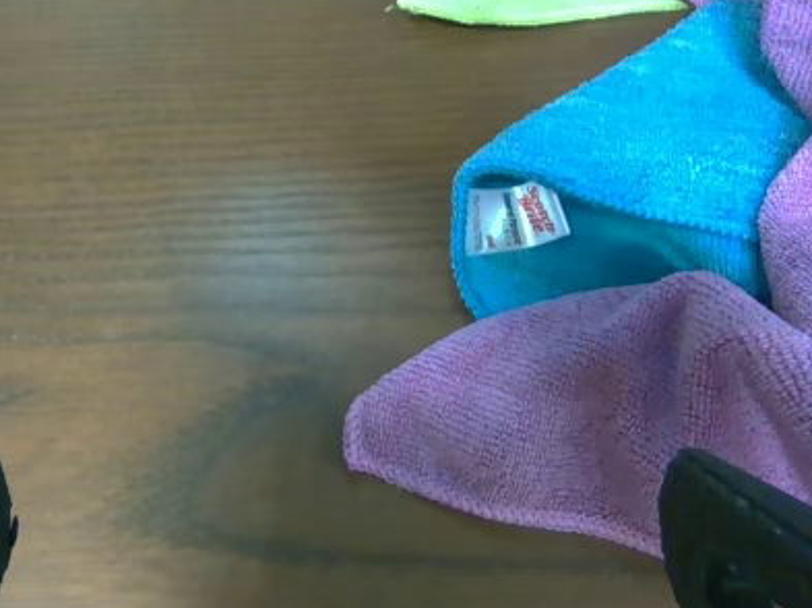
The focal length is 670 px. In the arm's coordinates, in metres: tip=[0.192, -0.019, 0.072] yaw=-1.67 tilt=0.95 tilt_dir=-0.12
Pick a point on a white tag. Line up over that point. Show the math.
White tag: pixel (517, 216)
Where the gripper would land: (313, 565)
Error right in the image ≈ 0.060 m
Error up in the image ≈ 0.095 m
Image right, in the arm's axes = (cos(yaw), sin(yaw)) = (cos(-1.67), sin(-1.67)) = (-0.099, -0.995)
Image up, in the arm's axes = (-sin(yaw), cos(yaw)) = (0.995, -0.099)
Move = error right · image right + error up · image up = 0.060 · (-0.099, -0.995) + 0.095 · (0.995, -0.099) = (0.089, -0.069) m
Target = tip + move = (0.192, -0.019) + (0.089, -0.069) = (0.281, -0.088) m
Length of the move = √(0.089² + (-0.069)²) = 0.113 m
Lined up already (within 0.02 m)? 0.113 ≥ 0.02, so no
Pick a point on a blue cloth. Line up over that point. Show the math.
Blue cloth: pixel (658, 147)
Where the gripper would land: (313, 565)
Error right in the image ≈ 0.101 m
Error up in the image ≈ 0.113 m
Image right, in the arm's axes = (cos(yaw), sin(yaw)) = (cos(-1.67), sin(-1.67)) = (-0.099, -0.995)
Image up, in the arm's axes = (-sin(yaw), cos(yaw)) = (0.995, -0.099)
Move = error right · image right + error up · image up = 0.101 · (-0.099, -0.995) + 0.113 · (0.995, -0.099) = (0.102, -0.112) m
Target = tip + move = (0.192, -0.019) + (0.102, -0.112) = (0.294, -0.131) m
Length of the move = √(0.102² + (-0.112)²) = 0.151 m
Lined up already (within 0.02 m)? 0.151 ≥ 0.02, so no
